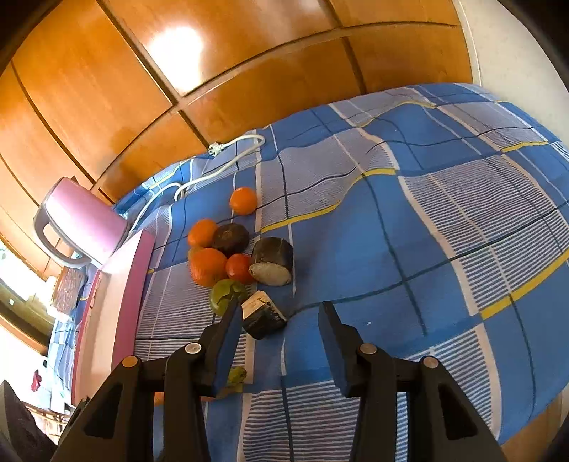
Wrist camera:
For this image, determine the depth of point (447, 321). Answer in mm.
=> Somewhere near 103 mm.
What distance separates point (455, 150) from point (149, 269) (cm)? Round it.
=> roughly 47 cm
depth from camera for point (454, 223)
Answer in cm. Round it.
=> Approximately 14 cm.
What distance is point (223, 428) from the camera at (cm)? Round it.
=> Point (223, 428) sits about 12 cm away.
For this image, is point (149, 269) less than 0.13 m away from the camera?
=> no
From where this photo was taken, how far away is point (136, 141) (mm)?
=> It's roughly 428 mm from the lens.
